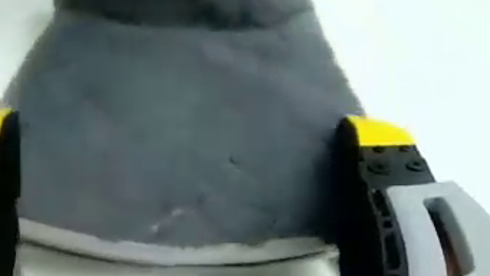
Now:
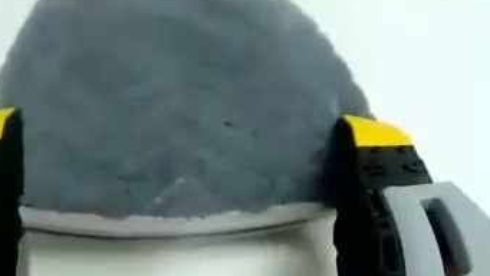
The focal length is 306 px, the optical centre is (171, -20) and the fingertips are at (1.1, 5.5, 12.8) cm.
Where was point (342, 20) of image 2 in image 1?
[341, 37]
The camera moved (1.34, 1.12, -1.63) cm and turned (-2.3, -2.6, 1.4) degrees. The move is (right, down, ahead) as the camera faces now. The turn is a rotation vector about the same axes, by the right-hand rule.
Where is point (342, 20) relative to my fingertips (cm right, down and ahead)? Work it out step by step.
Same point in image 1: (341, 37)
Lens distortion: too large to triangulate
Depth by eye ≈ 22.8 cm
Right of the camera ≈ 14.4 cm
Down from the camera ≈ 3.4 cm
From the fingertips = (right, down, depth) − fingertips = (14.4, 3.4, 22.8) − (1.1, 5.5, 12.8) = (13.3, -2.1, 10.0) cm
Between the fingers? no
